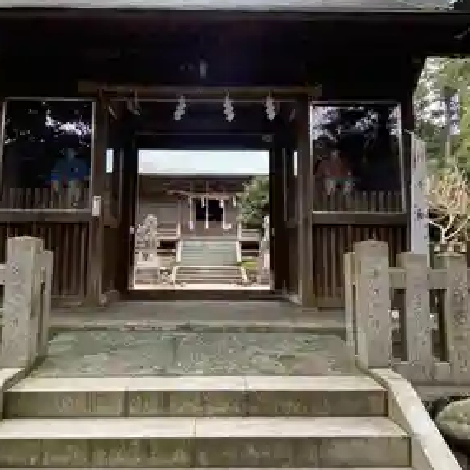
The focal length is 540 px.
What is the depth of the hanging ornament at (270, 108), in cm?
595.7
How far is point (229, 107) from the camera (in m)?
6.035
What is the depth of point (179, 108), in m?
6.082
